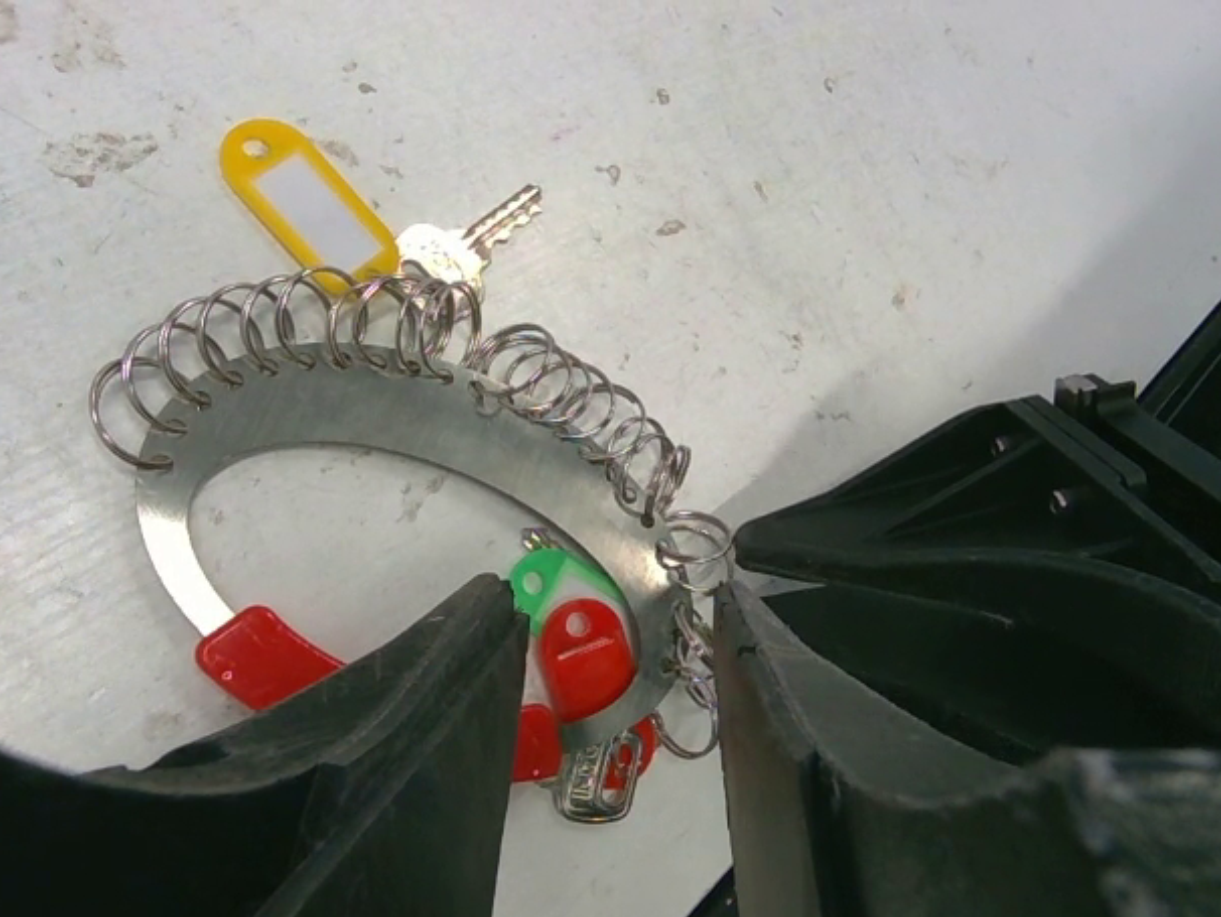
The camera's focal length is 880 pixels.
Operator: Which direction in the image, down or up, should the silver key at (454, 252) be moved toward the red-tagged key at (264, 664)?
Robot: down
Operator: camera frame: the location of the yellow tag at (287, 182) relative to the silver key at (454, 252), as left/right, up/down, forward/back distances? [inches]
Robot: left 1.4 in, up 0.5 in and back 0.8 in
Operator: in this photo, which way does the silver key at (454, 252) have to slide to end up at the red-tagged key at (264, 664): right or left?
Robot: left
